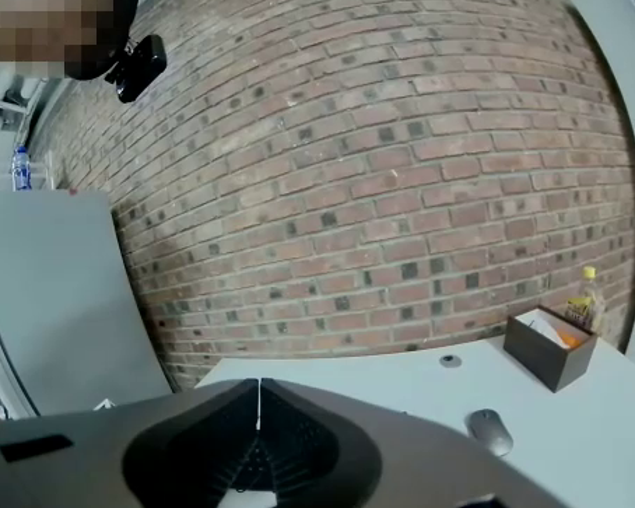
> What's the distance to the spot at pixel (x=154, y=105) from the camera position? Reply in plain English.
It's about 55.6 cm away.
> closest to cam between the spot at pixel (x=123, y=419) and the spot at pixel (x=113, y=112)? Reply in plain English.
The spot at pixel (x=123, y=419) sits closer.
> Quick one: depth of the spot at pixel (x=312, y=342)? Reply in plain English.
62.4 cm from the camera.
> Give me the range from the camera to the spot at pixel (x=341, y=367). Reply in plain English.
55.9 cm or so.
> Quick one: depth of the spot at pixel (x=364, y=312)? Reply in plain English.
About 59.6 cm.
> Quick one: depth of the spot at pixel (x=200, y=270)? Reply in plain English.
It's roughly 63.0 cm from the lens.
